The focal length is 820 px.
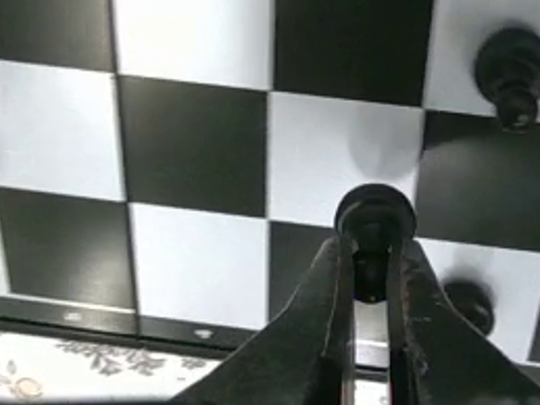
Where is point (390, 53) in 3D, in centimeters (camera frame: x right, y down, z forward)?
(2.4, -2.9, 15.8)

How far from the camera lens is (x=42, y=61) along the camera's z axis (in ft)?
0.576

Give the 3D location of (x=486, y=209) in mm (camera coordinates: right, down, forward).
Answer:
(47, 2, 172)

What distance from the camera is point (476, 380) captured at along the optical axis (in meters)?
0.084

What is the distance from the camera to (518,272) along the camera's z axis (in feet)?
0.587

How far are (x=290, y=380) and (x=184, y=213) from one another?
0.348 feet

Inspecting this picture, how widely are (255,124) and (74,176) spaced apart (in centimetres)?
4.5

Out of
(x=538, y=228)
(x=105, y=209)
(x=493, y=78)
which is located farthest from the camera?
(x=105, y=209)

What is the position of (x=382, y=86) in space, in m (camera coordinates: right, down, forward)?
(0.023, -0.023, 0.162)

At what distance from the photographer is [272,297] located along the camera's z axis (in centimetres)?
19.7

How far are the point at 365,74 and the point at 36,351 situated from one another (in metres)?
0.138

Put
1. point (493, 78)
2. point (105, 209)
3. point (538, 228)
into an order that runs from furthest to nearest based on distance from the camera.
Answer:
1. point (105, 209)
2. point (538, 228)
3. point (493, 78)

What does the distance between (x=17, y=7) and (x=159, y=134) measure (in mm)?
38

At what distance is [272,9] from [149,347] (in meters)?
0.097

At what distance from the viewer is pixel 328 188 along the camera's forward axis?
0.178m

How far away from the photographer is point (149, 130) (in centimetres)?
17.9

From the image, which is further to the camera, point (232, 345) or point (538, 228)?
point (232, 345)

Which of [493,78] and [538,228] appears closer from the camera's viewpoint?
[493,78]

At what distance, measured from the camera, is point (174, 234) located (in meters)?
0.193

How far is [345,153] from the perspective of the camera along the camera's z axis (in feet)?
0.564

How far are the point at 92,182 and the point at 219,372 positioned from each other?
107 millimetres

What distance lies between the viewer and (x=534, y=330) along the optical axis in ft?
0.612

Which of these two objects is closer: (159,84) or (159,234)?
(159,84)
